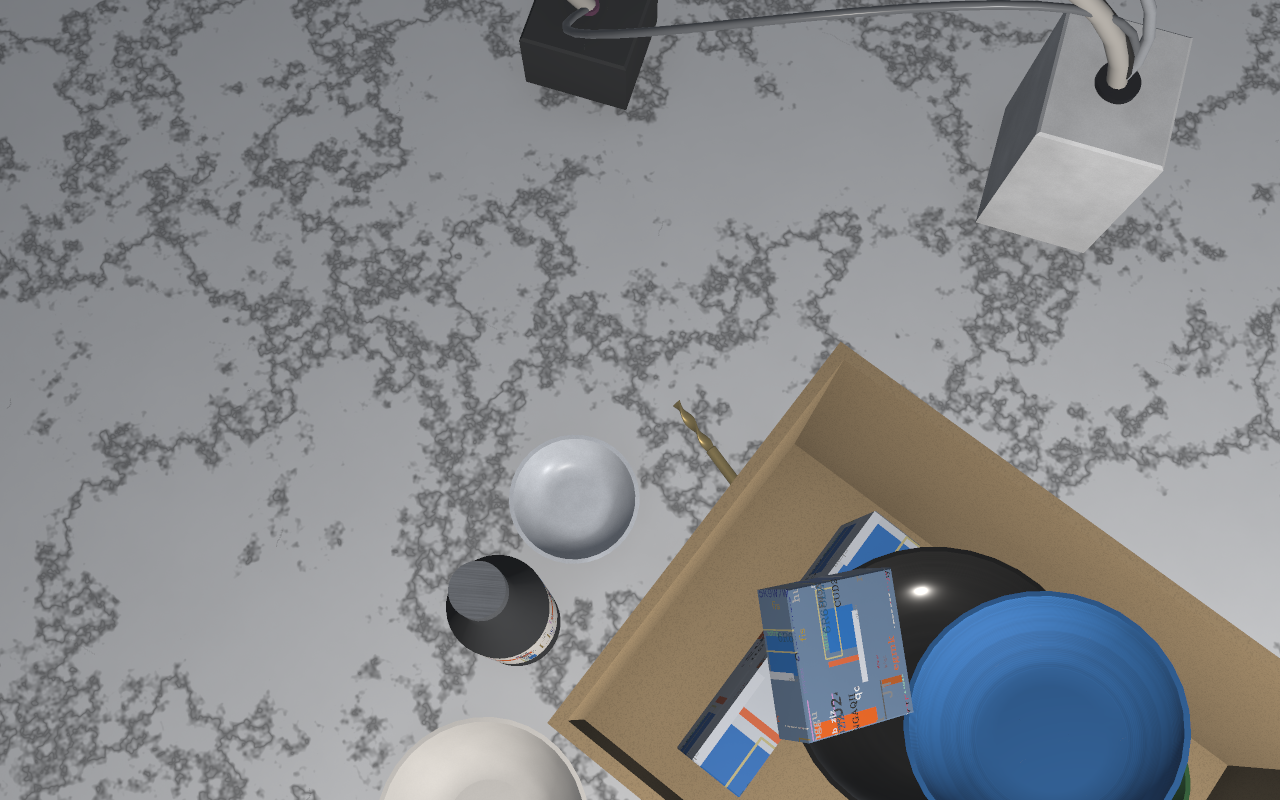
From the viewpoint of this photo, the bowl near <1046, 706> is 681 millimeters away.
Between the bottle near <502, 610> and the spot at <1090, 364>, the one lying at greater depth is the spot at <1090, 364>.
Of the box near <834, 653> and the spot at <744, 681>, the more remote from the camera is the spot at <744, 681>.
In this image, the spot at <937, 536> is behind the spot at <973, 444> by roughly 175 millimeters.
